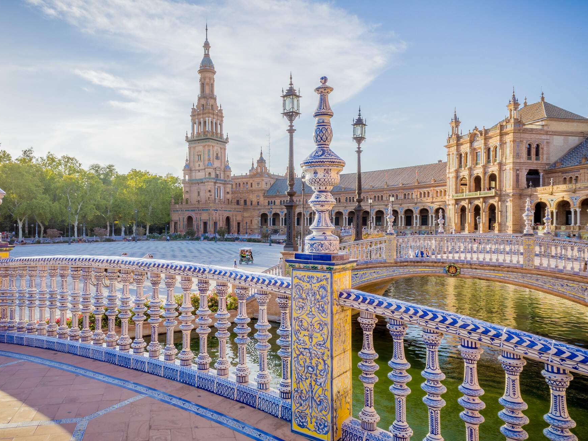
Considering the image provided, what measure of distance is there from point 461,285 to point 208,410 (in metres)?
24.2

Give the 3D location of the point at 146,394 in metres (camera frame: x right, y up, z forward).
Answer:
(-1.42, -1.67, 3.77)

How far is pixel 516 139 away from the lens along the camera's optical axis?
4540 centimetres

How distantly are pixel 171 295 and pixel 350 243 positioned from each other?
10.5m

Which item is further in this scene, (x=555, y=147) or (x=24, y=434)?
(x=555, y=147)

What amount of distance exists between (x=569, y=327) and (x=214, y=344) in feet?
42.3

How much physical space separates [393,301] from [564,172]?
50854 mm

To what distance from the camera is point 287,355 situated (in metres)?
3.35

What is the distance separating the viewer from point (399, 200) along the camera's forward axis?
206ft

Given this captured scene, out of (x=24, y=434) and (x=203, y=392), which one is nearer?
(x=24, y=434)

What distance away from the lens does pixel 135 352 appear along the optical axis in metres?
4.46

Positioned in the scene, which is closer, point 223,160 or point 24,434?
point 24,434

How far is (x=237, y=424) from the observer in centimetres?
324

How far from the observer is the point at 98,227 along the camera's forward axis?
67643 mm

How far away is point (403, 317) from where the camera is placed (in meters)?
2.68

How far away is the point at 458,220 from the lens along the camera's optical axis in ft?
175

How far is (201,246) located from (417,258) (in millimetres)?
36384

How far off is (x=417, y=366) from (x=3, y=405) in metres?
9.85

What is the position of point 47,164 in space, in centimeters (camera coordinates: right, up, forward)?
(-3696, 837, 5842)

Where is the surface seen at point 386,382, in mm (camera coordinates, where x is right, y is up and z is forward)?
(2368, -4158, 10213)

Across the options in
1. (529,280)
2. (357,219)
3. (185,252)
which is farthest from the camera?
(185,252)

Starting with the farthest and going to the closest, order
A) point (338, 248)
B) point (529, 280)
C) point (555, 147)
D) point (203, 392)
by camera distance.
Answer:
point (555, 147)
point (529, 280)
point (203, 392)
point (338, 248)

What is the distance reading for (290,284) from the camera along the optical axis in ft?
10.8
